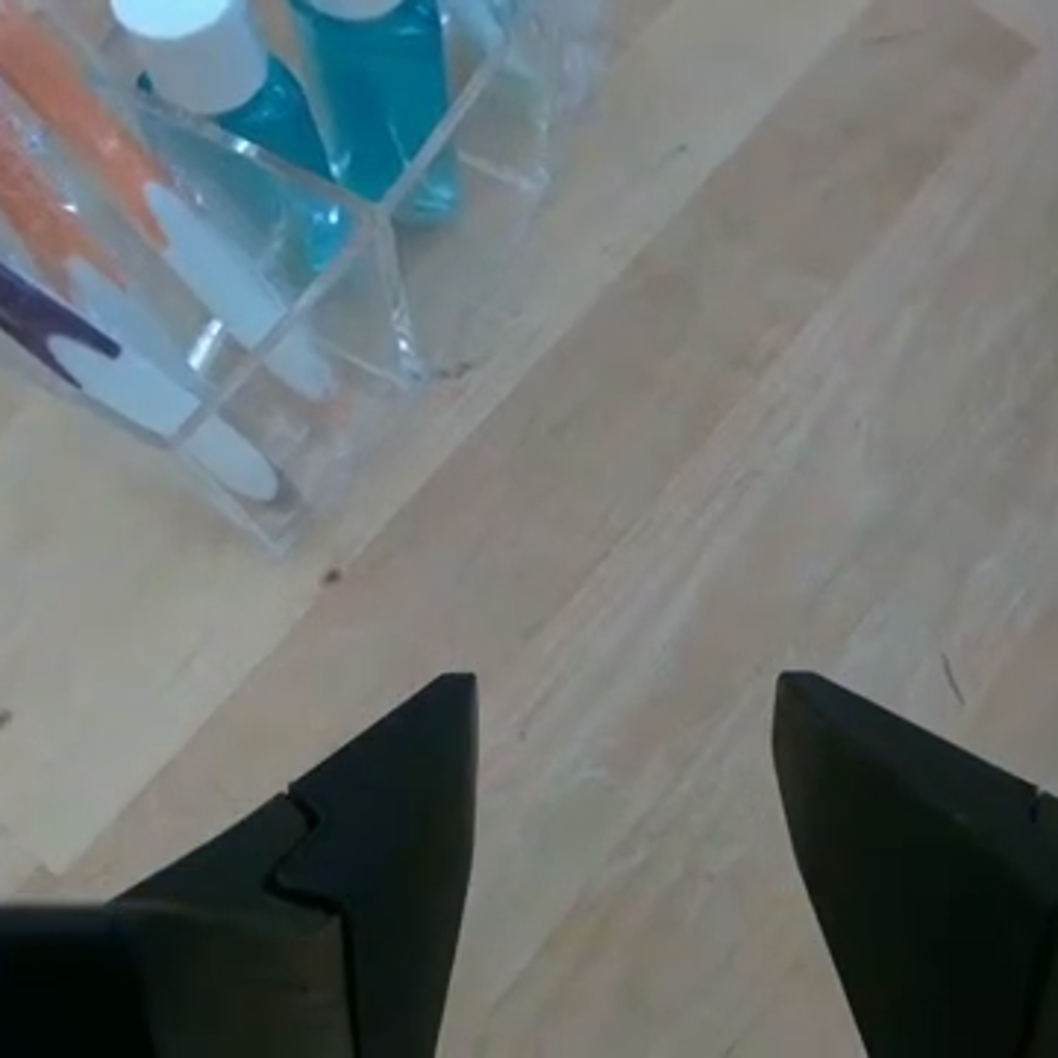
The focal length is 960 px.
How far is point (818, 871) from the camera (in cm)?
9.4
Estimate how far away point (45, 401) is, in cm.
24.6
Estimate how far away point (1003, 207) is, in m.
0.267
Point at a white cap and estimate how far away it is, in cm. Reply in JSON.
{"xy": [195, 48], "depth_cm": 16.7}
